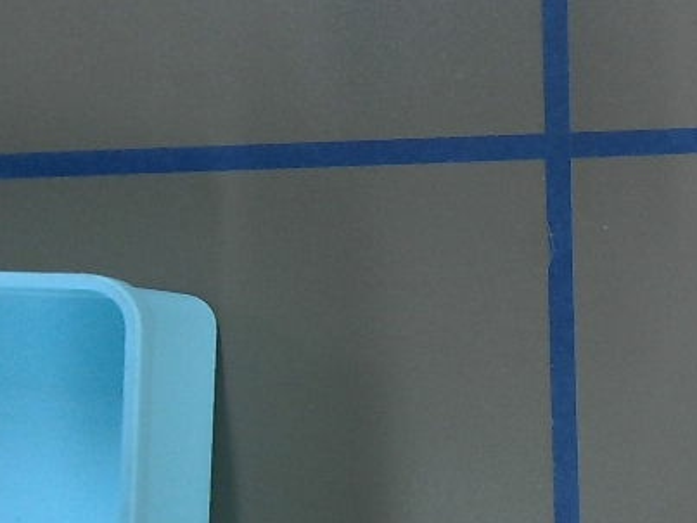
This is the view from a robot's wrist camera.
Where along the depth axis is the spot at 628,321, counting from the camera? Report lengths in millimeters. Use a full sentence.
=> From the viewpoint of this photo, the spot at 628,321 is 313 millimeters away.
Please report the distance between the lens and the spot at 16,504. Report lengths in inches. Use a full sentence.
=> The depth of the spot at 16,504 is 13.4 inches.
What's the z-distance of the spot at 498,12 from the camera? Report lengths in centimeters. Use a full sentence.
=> The z-distance from the camera to the spot at 498,12 is 32.2 centimeters.
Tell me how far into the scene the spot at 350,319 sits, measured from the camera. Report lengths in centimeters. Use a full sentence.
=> The spot at 350,319 has a depth from the camera of 32.7 centimeters.
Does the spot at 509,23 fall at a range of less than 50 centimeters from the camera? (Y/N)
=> Y
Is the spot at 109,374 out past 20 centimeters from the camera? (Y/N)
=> Y
